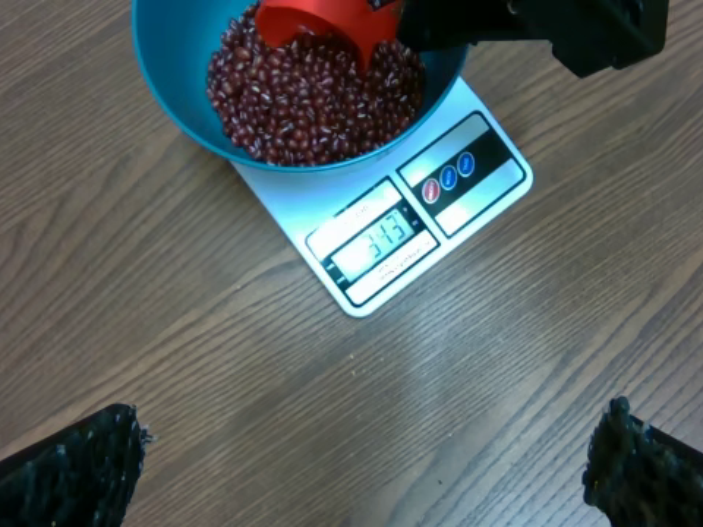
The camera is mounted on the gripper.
side offset from the fingertips to the orange-red scoop (m; positive means right) ... -0.03
finger alignment to the blue bowl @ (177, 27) (m; count right and down as positive) ... -0.11, -0.08
EE-frame vertical error the orange-red scoop (m; positive means down) ... -0.08
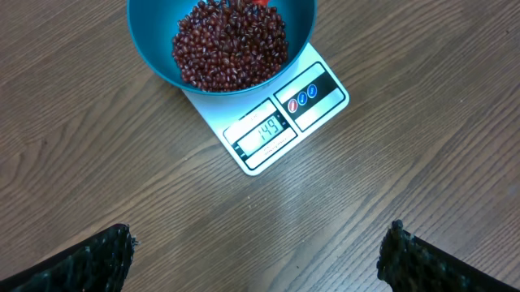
side offset from the fingertips to the blue bowl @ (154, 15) (m; positive means right) ... -0.11
EE-frame vertical error the blue bowl (m; positive means down) ... -0.07
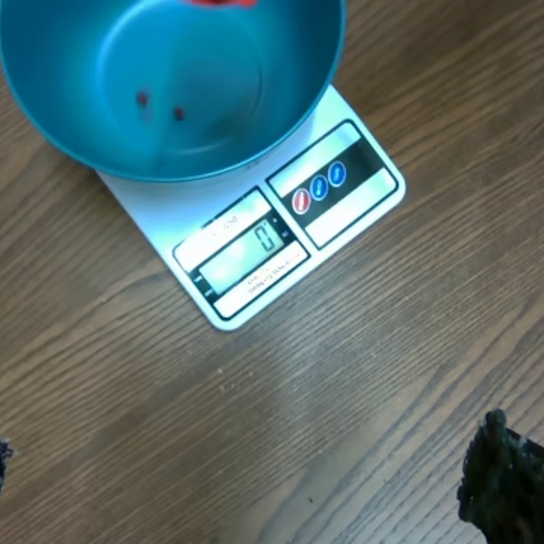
side offset from the fingertips to the blue bowl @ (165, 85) (m; positive means right) ... -0.05
EE-frame vertical error the blue bowl (m; count down as positive) ... -0.04
